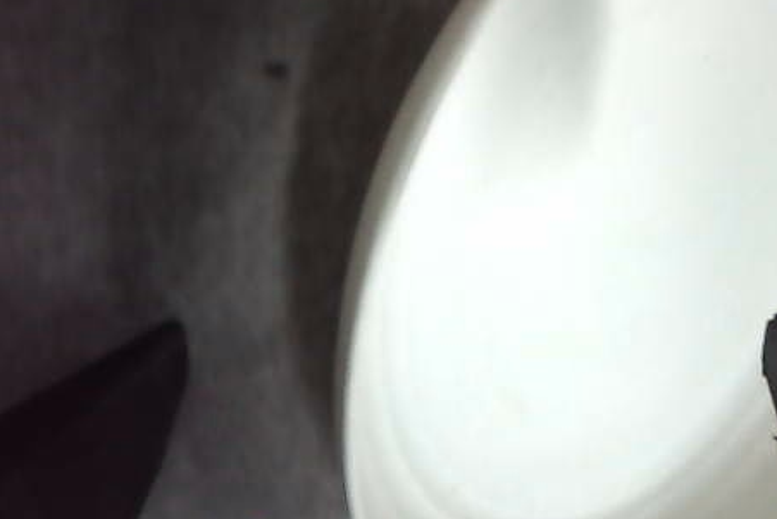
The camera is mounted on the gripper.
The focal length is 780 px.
From fingertips to the white plate @ column 672, row 187, what's the distance?
0.079 m

